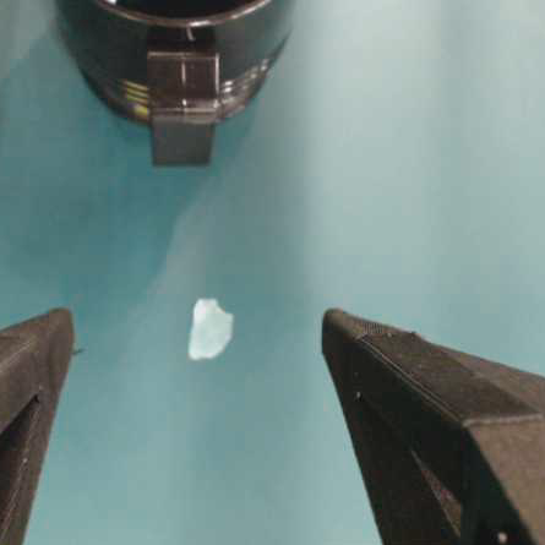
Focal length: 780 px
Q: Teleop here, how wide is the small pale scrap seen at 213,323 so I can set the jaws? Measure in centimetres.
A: 1.2 centimetres
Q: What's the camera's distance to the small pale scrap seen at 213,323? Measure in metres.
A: 0.230 metres
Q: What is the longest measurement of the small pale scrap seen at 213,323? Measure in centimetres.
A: 1.8 centimetres
